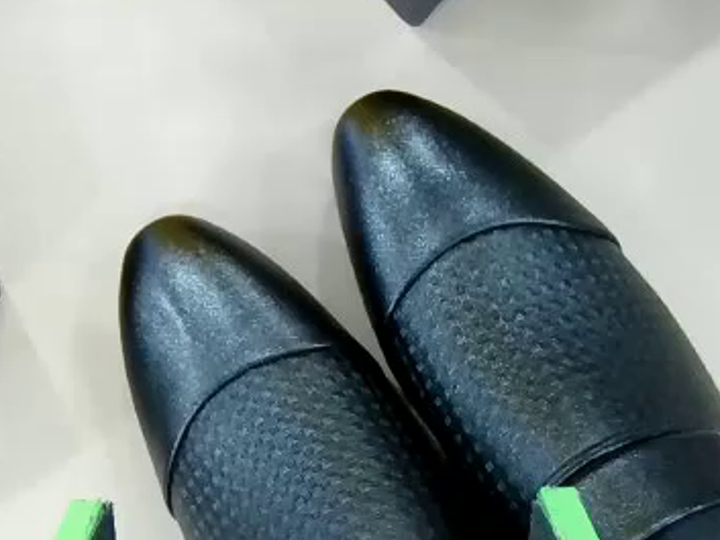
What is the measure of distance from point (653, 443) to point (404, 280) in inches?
3.32

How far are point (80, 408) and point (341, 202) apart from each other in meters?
0.12

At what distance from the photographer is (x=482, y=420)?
189 millimetres

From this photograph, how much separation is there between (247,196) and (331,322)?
0.07 meters

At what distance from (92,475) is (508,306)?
0.530 ft

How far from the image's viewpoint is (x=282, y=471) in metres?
0.19

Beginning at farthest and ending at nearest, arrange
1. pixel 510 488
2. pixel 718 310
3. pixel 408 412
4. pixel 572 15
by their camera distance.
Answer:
1. pixel 572 15
2. pixel 718 310
3. pixel 408 412
4. pixel 510 488

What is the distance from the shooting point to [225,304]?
21.8 centimetres

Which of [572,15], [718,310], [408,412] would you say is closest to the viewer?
[408,412]

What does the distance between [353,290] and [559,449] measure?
105 millimetres

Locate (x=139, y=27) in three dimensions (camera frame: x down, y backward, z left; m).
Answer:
(-0.100, -0.282, 0.089)

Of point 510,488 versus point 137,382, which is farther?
point 137,382

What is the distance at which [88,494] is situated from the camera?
25.1 cm

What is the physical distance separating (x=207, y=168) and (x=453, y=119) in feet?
0.31

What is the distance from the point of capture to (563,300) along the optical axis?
0.20 metres

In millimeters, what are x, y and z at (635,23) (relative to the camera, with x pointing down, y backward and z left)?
(-98, -269, -109)

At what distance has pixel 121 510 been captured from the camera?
0.816 ft

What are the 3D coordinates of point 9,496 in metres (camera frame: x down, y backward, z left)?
(0.086, -0.252, 0.134)

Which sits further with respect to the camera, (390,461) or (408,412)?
(408,412)

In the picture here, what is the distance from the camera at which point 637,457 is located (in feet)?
0.55

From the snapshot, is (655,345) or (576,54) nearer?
(655,345)

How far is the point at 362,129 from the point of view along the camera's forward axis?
0.758 feet

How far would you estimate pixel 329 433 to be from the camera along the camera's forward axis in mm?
196
